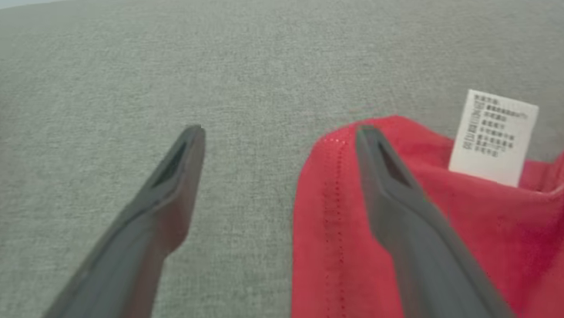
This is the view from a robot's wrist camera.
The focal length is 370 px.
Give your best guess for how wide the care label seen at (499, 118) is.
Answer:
2.5 centimeters.
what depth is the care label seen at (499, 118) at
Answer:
13.5 centimeters.
